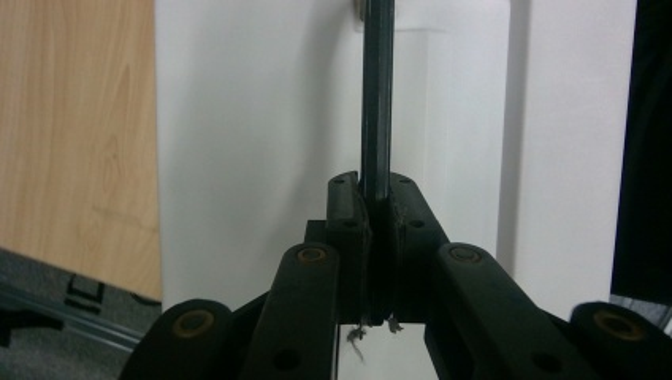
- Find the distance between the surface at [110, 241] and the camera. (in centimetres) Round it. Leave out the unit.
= 38
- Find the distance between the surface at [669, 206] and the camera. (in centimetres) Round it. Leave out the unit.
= 33
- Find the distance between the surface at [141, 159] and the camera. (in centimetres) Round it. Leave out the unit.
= 36
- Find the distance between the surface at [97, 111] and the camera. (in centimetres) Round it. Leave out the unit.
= 35
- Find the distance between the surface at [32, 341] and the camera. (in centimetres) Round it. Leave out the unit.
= 120
